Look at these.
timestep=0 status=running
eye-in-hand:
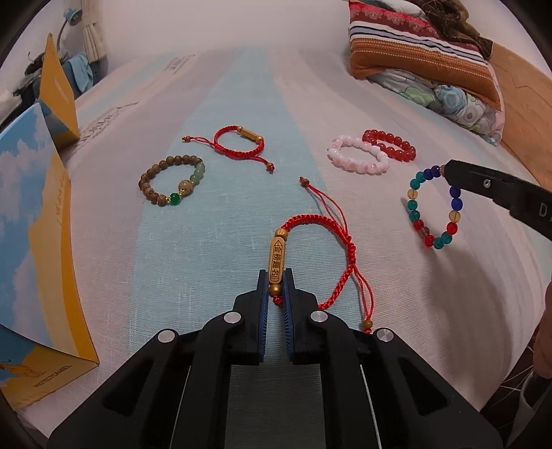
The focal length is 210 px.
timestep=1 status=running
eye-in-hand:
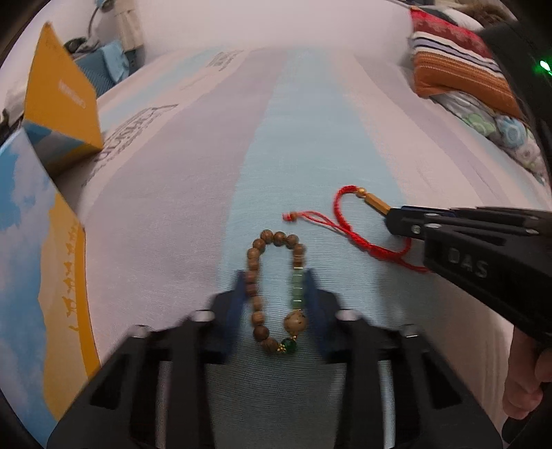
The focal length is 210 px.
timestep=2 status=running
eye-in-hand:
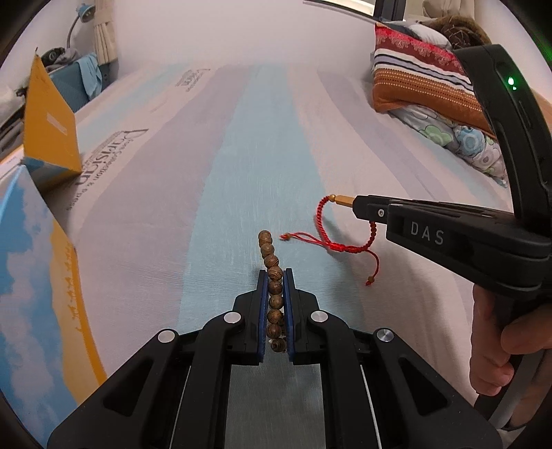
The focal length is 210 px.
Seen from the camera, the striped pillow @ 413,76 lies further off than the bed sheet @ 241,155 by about 0.19 metres.
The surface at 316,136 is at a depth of 0.38 metres.
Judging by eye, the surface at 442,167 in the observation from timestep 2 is 0.42 metres from the camera.
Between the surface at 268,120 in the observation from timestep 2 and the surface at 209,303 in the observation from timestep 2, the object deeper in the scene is the surface at 268,120 in the observation from timestep 2.
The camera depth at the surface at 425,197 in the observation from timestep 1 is 0.17 metres.
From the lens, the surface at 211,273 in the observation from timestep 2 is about 0.16 metres away.
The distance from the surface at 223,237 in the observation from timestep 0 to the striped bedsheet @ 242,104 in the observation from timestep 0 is 0.27 metres.
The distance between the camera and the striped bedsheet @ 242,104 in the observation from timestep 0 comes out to 0.30 metres.
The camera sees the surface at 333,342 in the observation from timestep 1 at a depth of 0.07 metres.
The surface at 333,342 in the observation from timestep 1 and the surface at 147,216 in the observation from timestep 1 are 0.16 metres apart.
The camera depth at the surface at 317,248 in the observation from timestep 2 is 0.20 metres.
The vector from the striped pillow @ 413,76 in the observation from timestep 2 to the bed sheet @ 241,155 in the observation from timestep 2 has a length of 0.73 metres.
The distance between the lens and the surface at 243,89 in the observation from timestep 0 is 0.37 metres.
